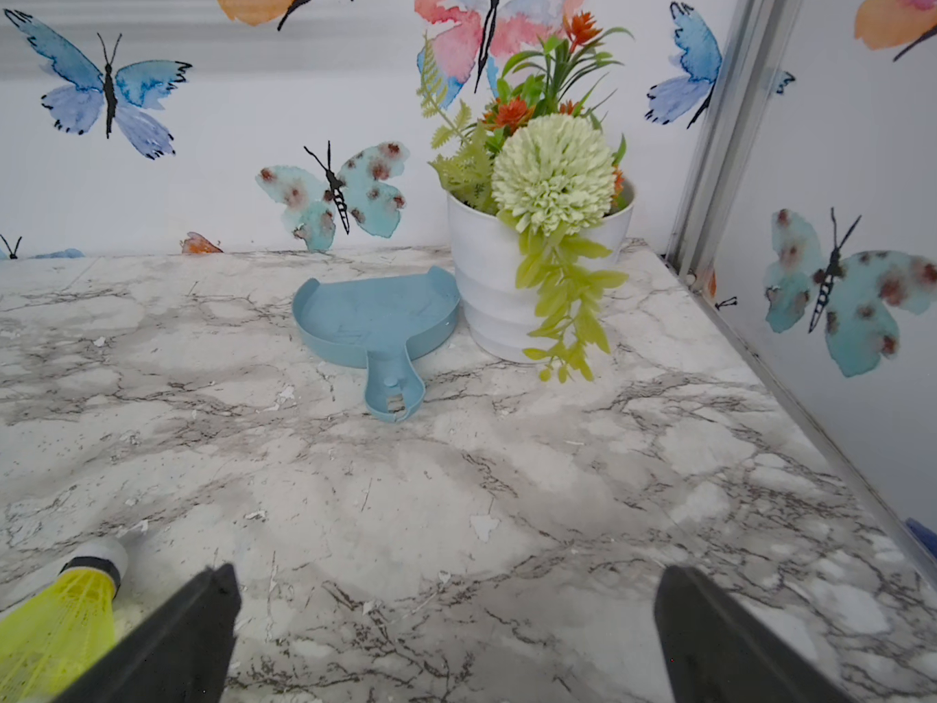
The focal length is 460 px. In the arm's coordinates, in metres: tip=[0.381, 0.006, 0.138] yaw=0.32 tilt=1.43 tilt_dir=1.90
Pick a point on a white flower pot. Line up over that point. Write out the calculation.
White flower pot: at (502, 317)
Going straight down, the gripper lands: below the image
Gap right in the image: about 0.042 m
Gap up in the image: about 0.220 m
Image right, in the arm's axes = (cos(yaw), sin(yaw)) = (cos(0.32), sin(0.32)) = (0.949, 0.315)
Image up, in the arm's axes = (-sin(yaw), cos(yaw)) = (-0.315, 0.949)
Move = gap right * image right + gap up * image up = 0.042 * (0.949, 0.315) + 0.220 * (-0.315, 0.949) = (-0.029, 0.222) m
Target = tip + move = (0.381, 0.006) + (-0.029, 0.222) = (0.352, 0.228) m
Distance to move = sqrt((-0.029)^2 + 0.222^2) = 0.224 m
Lined up already (within 0.02 m)? 0.224 >= 0.02, so no
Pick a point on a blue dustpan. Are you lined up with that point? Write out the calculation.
Blue dustpan: at (370, 324)
Going straight down, the gripper lands: below the image
Gap right in the image: about -0.058 m
Gap up in the image: about 0.266 m
Image right, in the arm's axes = (cos(yaw), sin(yaw)) = (cos(0.32), sin(0.32)) = (0.949, 0.315)
Image up, in the arm's axes = (-sin(yaw), cos(yaw)) = (-0.315, 0.949)
Move = gap right * image right + gap up * image up = -0.058 * (0.949, 0.315) + 0.266 * (-0.315, 0.949) = (-0.139, 0.234) m
Target = tip + move = (0.381, 0.006) + (-0.139, 0.234) = (0.242, 0.240) m
Distance to move = sqrt((-0.139)^2 + 0.234^2) = 0.272 m
Lined up (within 0.02 m)? 0.272 >= 0.02, so no
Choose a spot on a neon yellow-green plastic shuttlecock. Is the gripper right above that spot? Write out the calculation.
Neon yellow-green plastic shuttlecock: at (22, 663)
Going straight down, the gripper lands: below the image
Gap right in the image: about -0.150 m
Gap up in the image: about 0.022 m
Image right, in the arm's axes = (cos(yaw), sin(yaw)) = (cos(0.32), sin(0.32)) = (0.949, 0.315)
Image up, in the arm's axes = (-sin(yaw), cos(yaw)) = (-0.315, 0.949)
Move = gap right * image right + gap up * image up = -0.150 * (0.949, 0.315) + 0.022 * (-0.315, 0.949) = (-0.149, -0.026) m
Target = tip + move = (0.381, 0.006) + (-0.149, -0.026) = (0.232, -0.020) m
Distance to move = sqrt((-0.149)^2 + (-0.026)^2) = 0.151 m
Lined up (within 0.02 m)? 0.151 >= 0.02, so no
